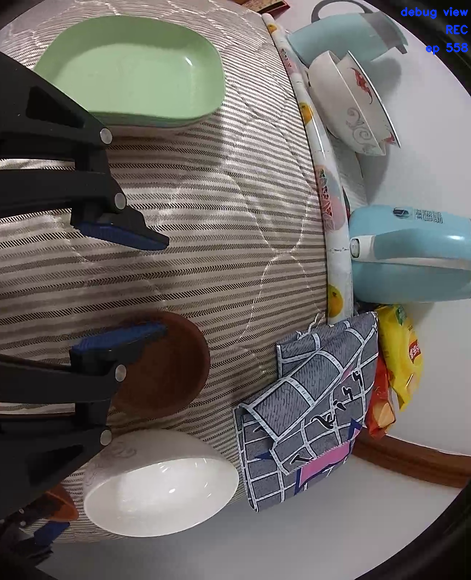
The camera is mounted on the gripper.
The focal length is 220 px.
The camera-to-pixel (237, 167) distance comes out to 17.8 cm.
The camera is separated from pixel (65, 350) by 11.8 cm.
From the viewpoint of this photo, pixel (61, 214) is 11.1 cm away.
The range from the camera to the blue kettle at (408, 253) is 15.4 cm.
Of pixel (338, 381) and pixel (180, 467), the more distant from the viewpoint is pixel (338, 381).
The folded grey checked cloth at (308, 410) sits 15.6 cm from the camera.
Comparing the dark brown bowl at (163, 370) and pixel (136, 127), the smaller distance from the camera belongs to pixel (136, 127).
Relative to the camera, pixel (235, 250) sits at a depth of 18.2 cm.
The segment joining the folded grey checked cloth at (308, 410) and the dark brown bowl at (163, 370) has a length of 12.3 cm.
